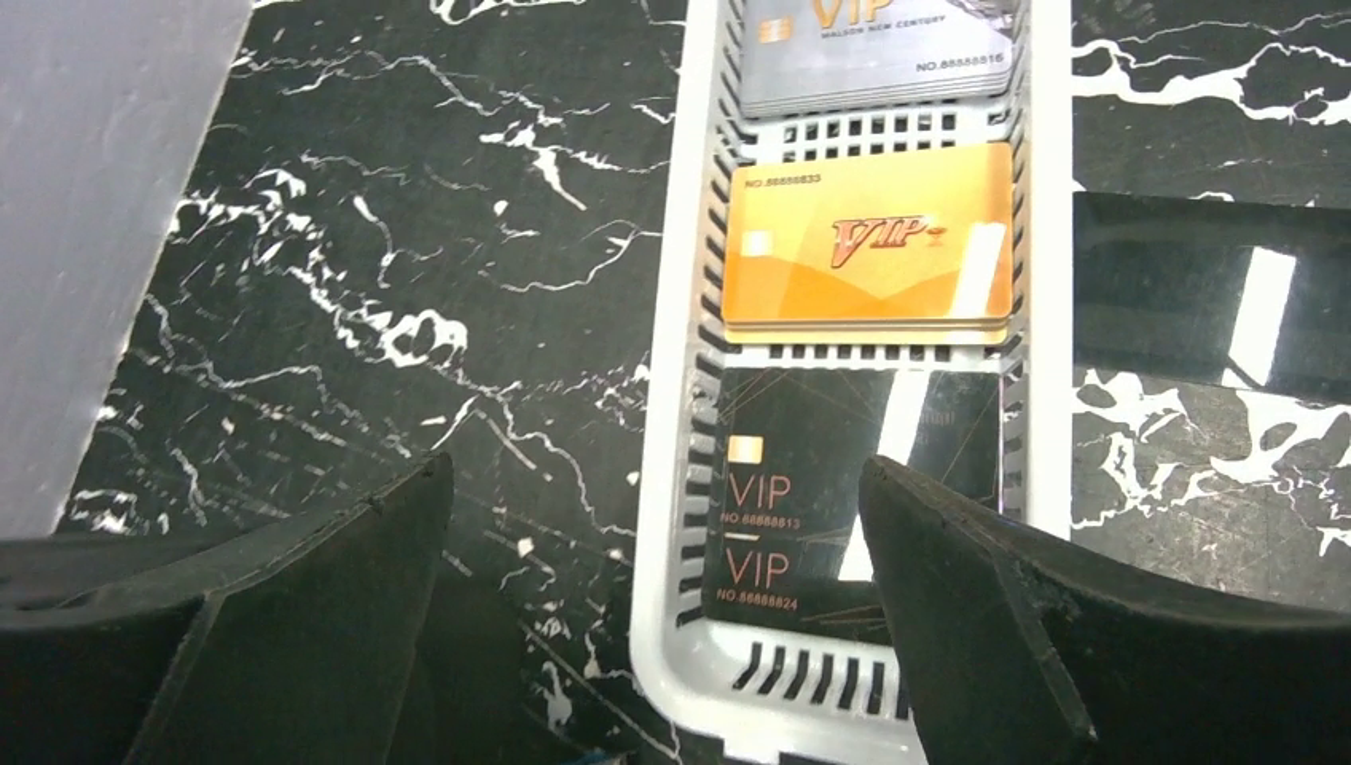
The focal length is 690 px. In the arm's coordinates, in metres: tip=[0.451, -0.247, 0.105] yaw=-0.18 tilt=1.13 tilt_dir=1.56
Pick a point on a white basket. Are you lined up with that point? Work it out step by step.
White basket: at (781, 692)
Where the gripper would land, going straight down: (739, 495)
Error right in the image: about 0.014 m
Error up in the image: about -0.056 m
Image right, in the arm's axes = (cos(yaw), sin(yaw)) = (cos(-0.18), sin(-0.18)) = (0.984, -0.179)
Image up, in the arm's axes = (-sin(yaw), cos(yaw)) = (0.179, 0.984)
Move = error right * image right + error up * image up = 0.014 * (0.984, -0.179) + (-0.056) * (0.179, 0.984) = (0.004, -0.058) m
New position = tip + move = (0.451, -0.247) + (0.004, -0.058) = (0.455, -0.305) m
Length of the move = sqrt(0.004^2 + (-0.058)^2) = 0.058 m
Lined up (within 0.02 m)? 0.058 >= 0.02, so no
